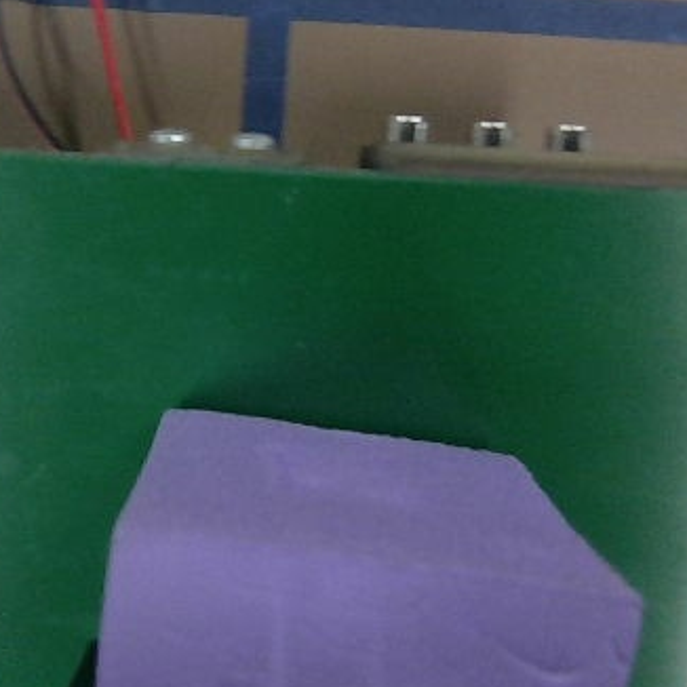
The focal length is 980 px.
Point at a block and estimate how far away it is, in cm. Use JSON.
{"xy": [352, 645], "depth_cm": 12.0}
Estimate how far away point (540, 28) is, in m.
0.232
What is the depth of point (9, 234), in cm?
16.7
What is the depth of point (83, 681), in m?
0.137
